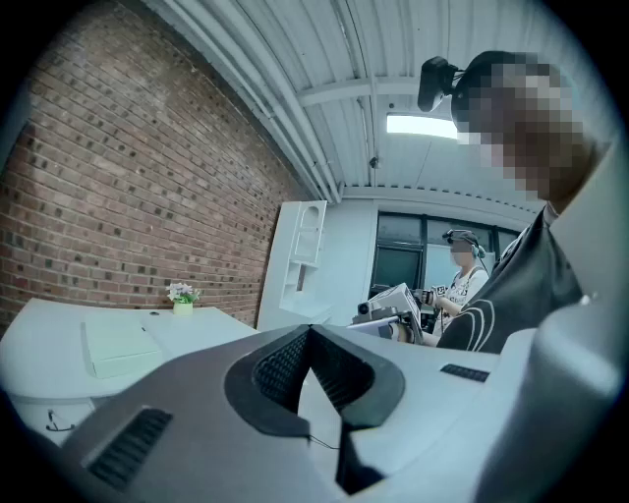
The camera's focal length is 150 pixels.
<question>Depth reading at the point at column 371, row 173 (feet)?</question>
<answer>7.5</answer>
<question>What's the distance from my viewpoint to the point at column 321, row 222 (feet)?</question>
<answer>4.8</answer>
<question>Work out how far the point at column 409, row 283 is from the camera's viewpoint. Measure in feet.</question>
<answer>8.1</answer>
